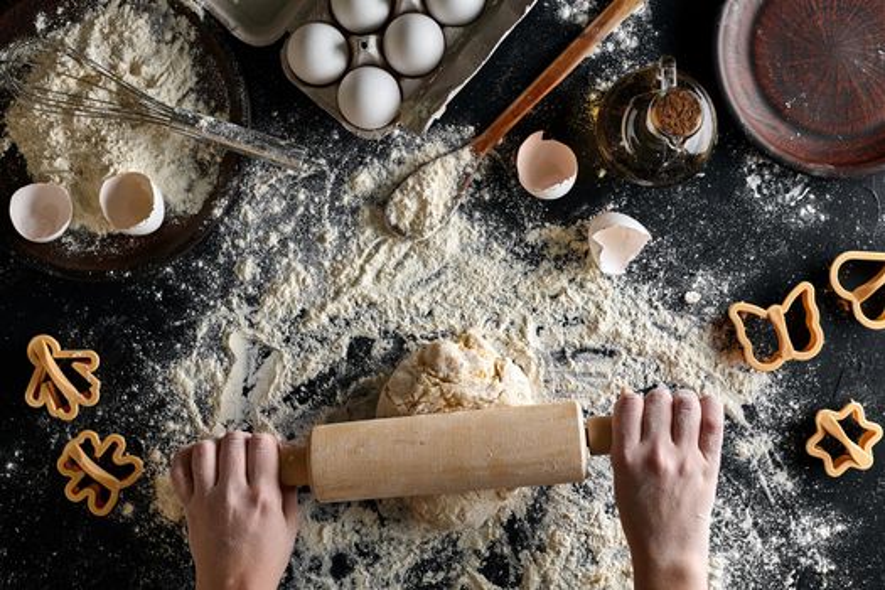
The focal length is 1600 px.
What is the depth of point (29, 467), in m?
1.215
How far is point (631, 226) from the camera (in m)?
1.174
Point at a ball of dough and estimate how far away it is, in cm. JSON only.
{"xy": [455, 393], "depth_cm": 114.8}
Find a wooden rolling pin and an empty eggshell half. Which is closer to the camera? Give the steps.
Wooden rolling pin: pixel (445, 452), depth ≈ 108.4 cm
Empty eggshell half: pixel (547, 167), depth ≈ 119.9 cm
Depths: 108.4 < 119.9
Closer to the camera: wooden rolling pin
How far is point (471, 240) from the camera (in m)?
1.205
